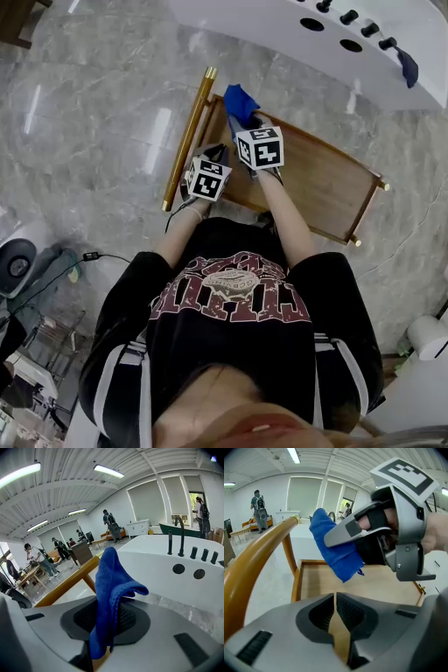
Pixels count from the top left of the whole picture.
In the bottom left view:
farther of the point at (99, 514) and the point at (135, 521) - The point at (99, 514).
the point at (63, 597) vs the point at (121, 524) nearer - The point at (63, 597).
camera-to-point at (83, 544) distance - 1.72 metres.
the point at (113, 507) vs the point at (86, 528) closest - The point at (113, 507).
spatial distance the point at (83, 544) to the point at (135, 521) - 2.68 metres.
